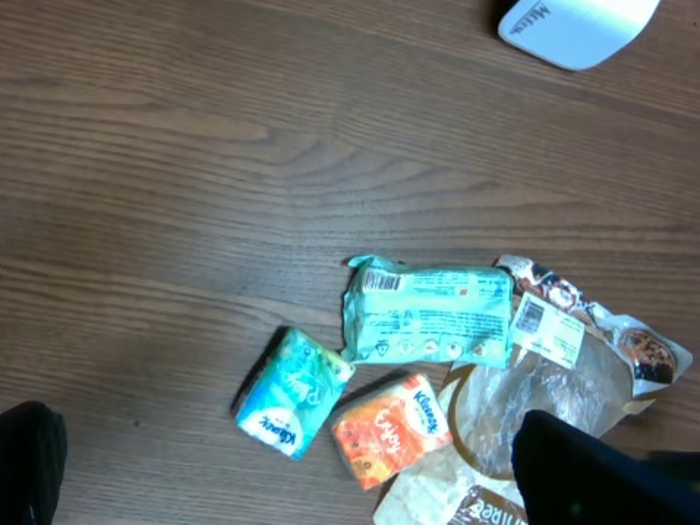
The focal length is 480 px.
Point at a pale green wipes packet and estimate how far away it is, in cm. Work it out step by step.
Position in the image: (426, 315)
Edges: (343, 308), (510, 315)
Span in pixels = sqrt((510 - 343)**2 + (315 - 308)**2) = 167 px
Physical span ~ 11.6 cm
Distance = focal length * physical span / span in pixels = 480 * 11.6 / 167 = 33.3 cm
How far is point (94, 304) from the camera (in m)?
0.318
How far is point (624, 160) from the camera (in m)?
0.394
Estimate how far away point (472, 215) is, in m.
0.368
